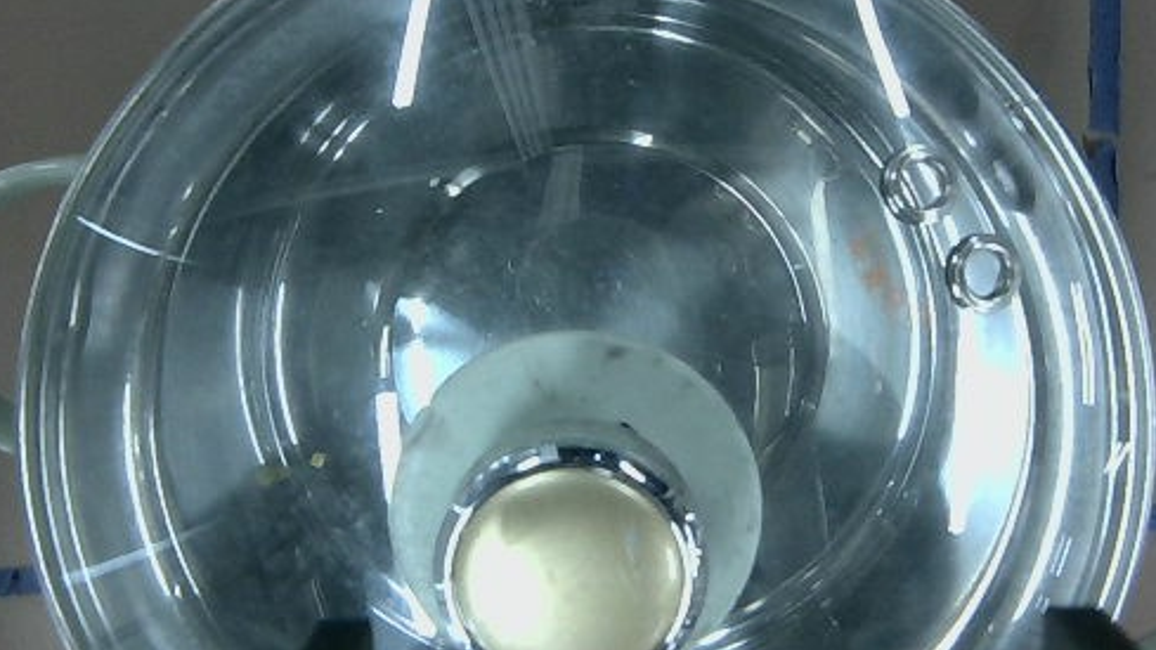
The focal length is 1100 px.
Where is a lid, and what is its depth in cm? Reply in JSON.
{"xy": [575, 374], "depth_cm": 19.6}
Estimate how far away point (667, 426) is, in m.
0.20
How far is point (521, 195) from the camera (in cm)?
29.5
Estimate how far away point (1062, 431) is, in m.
0.24
